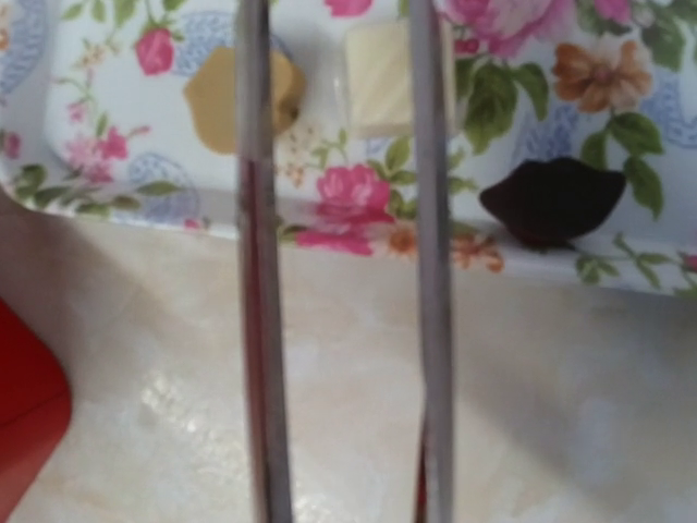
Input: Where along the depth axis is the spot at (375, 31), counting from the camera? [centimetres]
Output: 11.7 cm
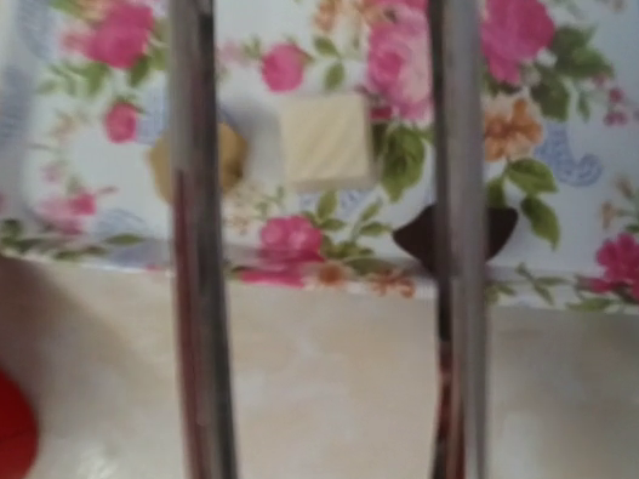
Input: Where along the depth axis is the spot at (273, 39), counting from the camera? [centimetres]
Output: 18.4 cm
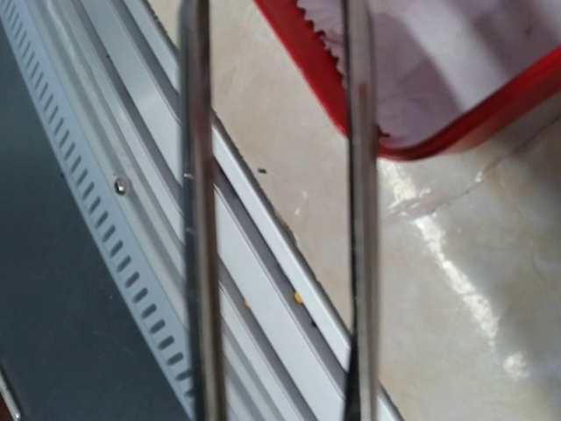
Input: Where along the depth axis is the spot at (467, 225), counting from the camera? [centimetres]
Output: 15.5 cm
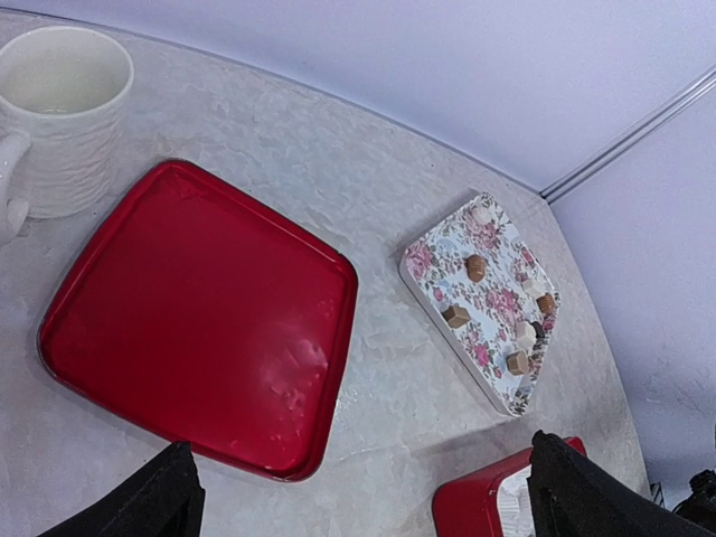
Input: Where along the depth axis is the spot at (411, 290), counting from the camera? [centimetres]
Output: 37.5 cm
